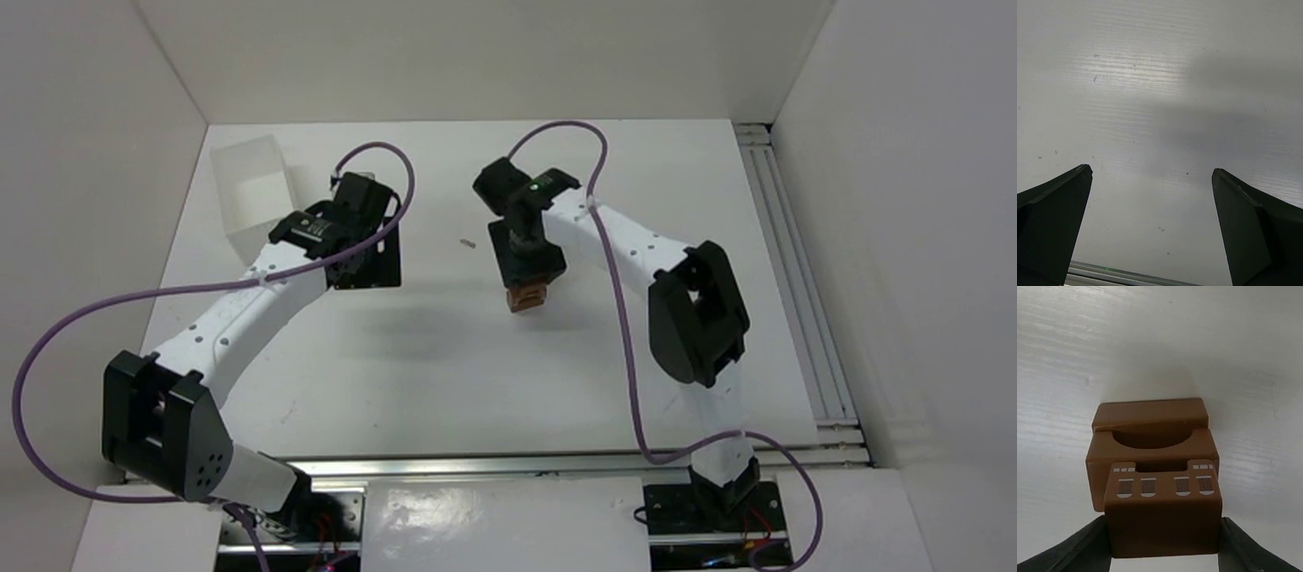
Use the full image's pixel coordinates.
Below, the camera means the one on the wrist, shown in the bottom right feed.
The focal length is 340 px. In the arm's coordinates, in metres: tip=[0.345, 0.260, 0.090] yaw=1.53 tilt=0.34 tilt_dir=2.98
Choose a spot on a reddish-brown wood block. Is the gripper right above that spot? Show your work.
Reddish-brown wood block: pixel (1163, 510)
Going straight down, the gripper lands at: (1163, 524)
Offset right in the image ≈ 0.000 m
Offset up in the image ≈ 0.016 m
Image right, in the arm's axes = (cos(yaw), sin(yaw)) = (cos(1.53), sin(1.53)) = (0.041, 0.999)
Image up, in the arm's axes = (-sin(yaw), cos(yaw)) = (-0.999, 0.041)
Move = offset right × image right + offset up × image up = 0.000 × (0.041, 0.999) + 0.016 × (-0.999, 0.041) = (-0.016, 0.001) m
Goal = tip + move = (0.345, 0.260) + (-0.016, 0.001) = (0.329, 0.261) m
Length of the move = √((-0.016)² + 0.001²) = 0.016 m
Lined up (within 0.02 m)? 0.016 < 0.02, so yes
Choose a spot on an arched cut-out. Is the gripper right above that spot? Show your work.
Arched cut-out: pixel (1151, 444)
Going straight down, the gripper lands at: (1163, 524)
Offset right in the image ≈ -0.006 m
Offset up in the image ≈ 0.020 m
Image right, in the arm's axes = (cos(yaw), sin(yaw)) = (cos(1.53), sin(1.53)) = (0.041, 0.999)
Image up, in the arm's axes = (-sin(yaw), cos(yaw)) = (-0.999, 0.041)
Move = offset right × image right + offset up × image up = -0.006 × (0.041, 0.999) + 0.020 × (-0.999, 0.041) = (-0.020, -0.005) m
Goal = tip + move = (0.345, 0.260) + (-0.020, -0.005) = (0.325, 0.255) m
Length of the move = √((-0.020)² + (-0.005)²) = 0.021 m
Lined up (within 0.02 m)? 0.021 ≥ 0.02, so no
